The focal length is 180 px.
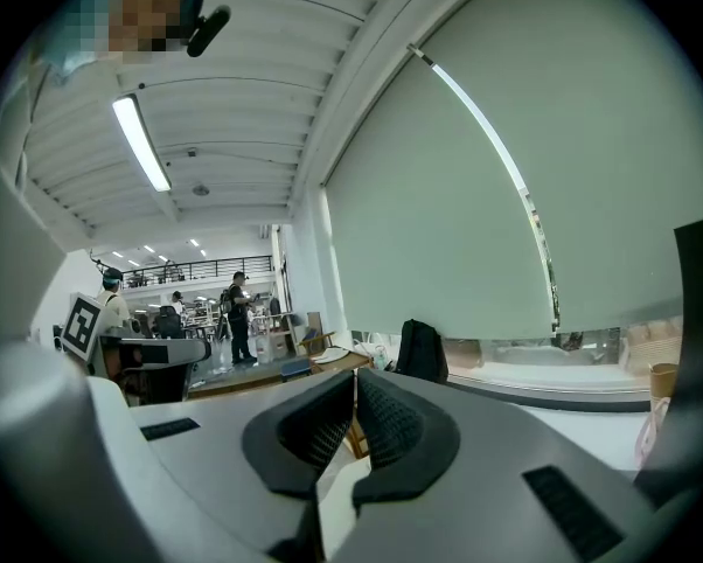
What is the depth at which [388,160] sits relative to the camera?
107.1 centimetres

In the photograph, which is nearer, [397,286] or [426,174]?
[426,174]

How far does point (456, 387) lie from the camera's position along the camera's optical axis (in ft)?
2.871

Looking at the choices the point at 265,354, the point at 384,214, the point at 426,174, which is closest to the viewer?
the point at 426,174

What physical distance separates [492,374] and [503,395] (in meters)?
0.251

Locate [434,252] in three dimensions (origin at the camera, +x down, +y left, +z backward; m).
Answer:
(-0.154, -0.445, -0.883)

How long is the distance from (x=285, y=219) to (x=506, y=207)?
3060 millimetres

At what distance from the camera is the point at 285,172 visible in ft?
6.973

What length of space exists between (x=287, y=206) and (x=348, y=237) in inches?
71.39

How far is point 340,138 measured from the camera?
1.450 m

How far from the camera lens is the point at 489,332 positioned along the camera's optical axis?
2.173 ft

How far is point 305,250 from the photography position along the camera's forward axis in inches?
93.52

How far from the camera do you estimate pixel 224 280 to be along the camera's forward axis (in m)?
4.894

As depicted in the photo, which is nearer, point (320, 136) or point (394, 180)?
point (394, 180)

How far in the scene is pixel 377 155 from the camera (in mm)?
1155

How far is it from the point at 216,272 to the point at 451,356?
20.755 ft

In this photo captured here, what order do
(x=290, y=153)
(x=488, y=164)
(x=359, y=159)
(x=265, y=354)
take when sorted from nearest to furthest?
(x=488, y=164)
(x=359, y=159)
(x=290, y=153)
(x=265, y=354)

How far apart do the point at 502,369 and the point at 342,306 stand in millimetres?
1553

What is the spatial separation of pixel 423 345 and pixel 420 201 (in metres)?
0.808

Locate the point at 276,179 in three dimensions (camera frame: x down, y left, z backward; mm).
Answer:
(-1439, 1075, -2212)

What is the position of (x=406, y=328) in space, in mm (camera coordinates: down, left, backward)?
(289, -336, -1028)

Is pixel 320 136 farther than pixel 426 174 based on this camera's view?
Yes

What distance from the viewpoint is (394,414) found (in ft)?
0.222
